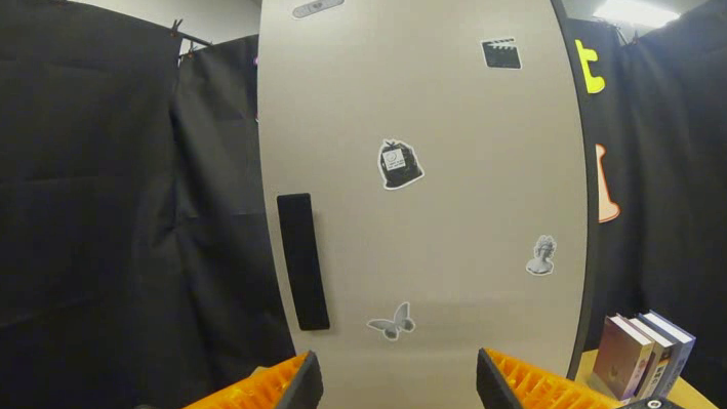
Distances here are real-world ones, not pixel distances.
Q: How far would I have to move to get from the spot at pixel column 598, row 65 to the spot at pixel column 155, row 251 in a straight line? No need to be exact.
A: Around 1652 millimeters, point to point.
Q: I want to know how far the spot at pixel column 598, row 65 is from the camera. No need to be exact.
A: About 914 millimeters.
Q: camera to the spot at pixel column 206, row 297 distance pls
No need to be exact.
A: Approximately 908 millimeters.
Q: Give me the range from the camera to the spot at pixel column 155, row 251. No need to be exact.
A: Around 856 millimeters.
